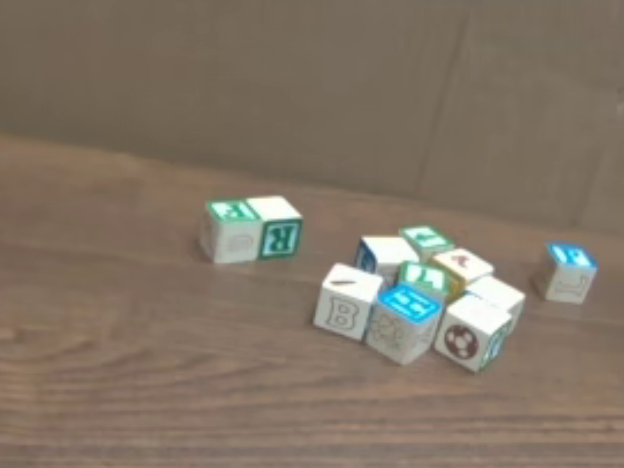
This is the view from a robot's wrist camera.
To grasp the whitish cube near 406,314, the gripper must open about 3 centimeters.
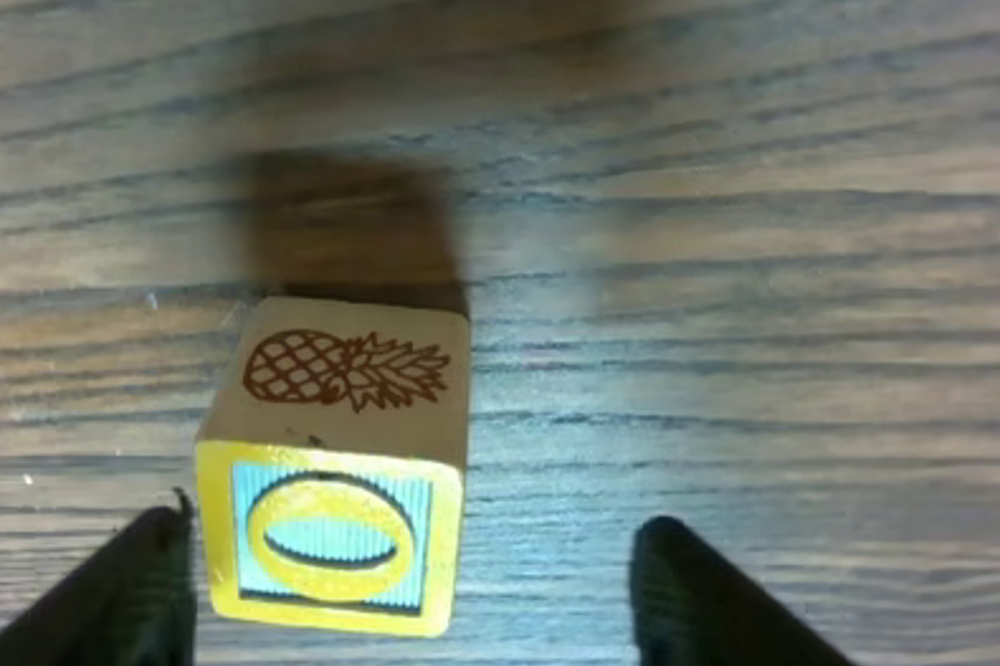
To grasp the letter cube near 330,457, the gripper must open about 3 centimeters.
